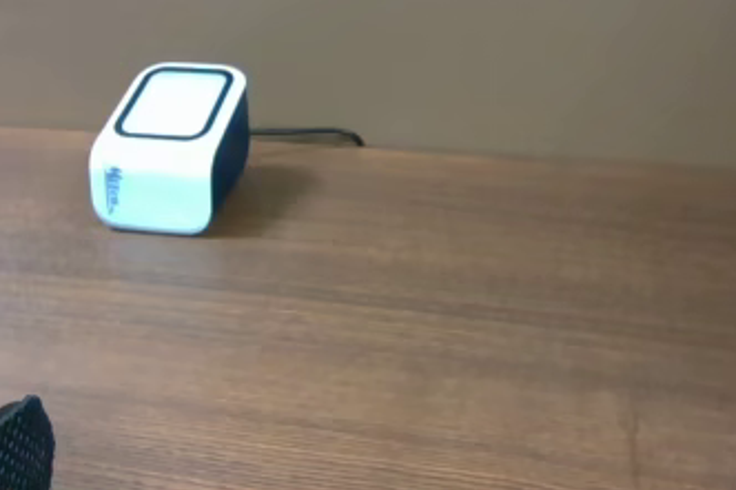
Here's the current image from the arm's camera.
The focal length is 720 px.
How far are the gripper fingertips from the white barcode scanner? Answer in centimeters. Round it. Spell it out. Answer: Forty-two centimetres.
